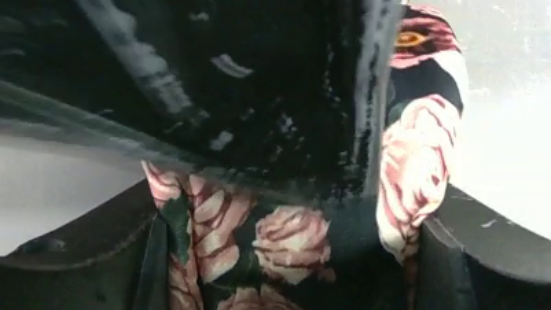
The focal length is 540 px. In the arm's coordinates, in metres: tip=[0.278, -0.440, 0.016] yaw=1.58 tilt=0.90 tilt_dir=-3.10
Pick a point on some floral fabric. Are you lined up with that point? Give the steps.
Floral fabric: pixel (268, 272)
Going straight down, the gripper lands at: (296, 146)
Gap right in the image ≈ -0.001 m
Gap up in the image ≈ -0.016 m
Image right, in the arm's axes = (cos(yaw), sin(yaw)) = (cos(1.58), sin(1.58)) = (-0.009, 1.000)
Image up, in the arm's axes = (-sin(yaw), cos(yaw)) = (-1.000, -0.009)
Move = gap right × image right + gap up × image up = -0.001 × (-0.009, 1.000) + (-0.016) × (-1.000, -0.009) = (0.016, -0.001) m
Target = tip + move = (0.278, -0.440) + (0.016, -0.001) = (0.294, -0.441) m
Distance to move = √(0.016² + (-0.001)²) = 0.016 m
Lined up (within 0.02 m)? 0.016 < 0.02, so yes
